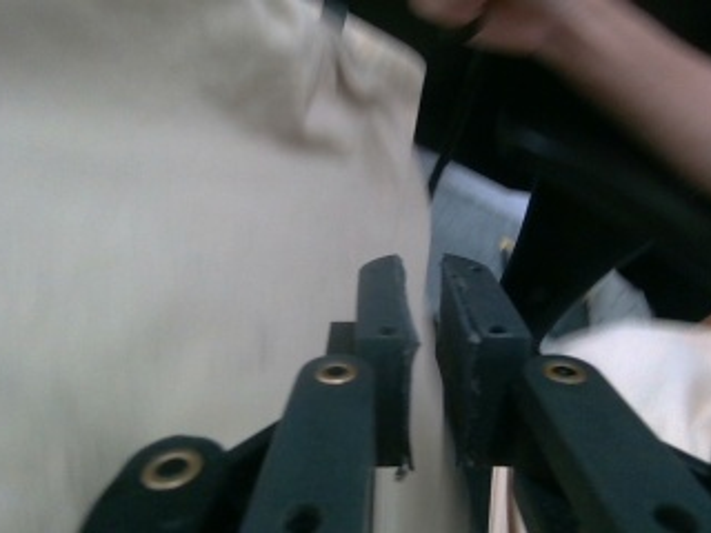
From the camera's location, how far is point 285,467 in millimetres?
56

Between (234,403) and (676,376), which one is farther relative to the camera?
(676,376)

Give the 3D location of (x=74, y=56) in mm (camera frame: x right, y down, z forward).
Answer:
(-134, -101, 235)

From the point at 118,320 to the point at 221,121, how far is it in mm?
131

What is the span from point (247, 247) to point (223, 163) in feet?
0.17

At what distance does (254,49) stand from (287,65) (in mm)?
23

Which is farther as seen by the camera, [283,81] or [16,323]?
[283,81]

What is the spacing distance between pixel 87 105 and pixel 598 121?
34.6cm

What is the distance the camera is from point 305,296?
198 mm

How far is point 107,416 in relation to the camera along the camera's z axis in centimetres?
13.8

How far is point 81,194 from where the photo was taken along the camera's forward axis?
0.18 meters

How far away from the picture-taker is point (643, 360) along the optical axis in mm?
266

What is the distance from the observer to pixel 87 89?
224mm

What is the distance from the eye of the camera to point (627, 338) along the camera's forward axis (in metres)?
0.28

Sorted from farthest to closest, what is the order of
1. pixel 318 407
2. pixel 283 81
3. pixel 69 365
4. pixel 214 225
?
1. pixel 283 81
2. pixel 214 225
3. pixel 69 365
4. pixel 318 407

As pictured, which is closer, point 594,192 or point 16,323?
point 16,323

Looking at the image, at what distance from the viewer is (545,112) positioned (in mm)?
358

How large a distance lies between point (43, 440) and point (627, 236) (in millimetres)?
379

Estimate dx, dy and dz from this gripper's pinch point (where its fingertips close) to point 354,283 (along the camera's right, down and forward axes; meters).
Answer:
(-0.014, 0.000, 0.102)

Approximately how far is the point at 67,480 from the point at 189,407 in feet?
0.12

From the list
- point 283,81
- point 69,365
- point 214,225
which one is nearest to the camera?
point 69,365

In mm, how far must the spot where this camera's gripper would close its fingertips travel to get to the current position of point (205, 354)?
84

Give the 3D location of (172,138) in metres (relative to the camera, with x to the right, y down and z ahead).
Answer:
(-0.085, -0.059, 0.227)

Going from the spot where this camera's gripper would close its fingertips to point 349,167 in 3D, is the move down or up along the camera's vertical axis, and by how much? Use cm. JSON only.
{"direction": "up", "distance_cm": 6.3}

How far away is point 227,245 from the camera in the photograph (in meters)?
0.20

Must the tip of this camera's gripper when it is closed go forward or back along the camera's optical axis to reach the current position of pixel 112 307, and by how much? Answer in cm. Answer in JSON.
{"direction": "forward", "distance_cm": 4.7}

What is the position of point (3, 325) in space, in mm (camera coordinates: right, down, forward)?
(-102, 17, 143)
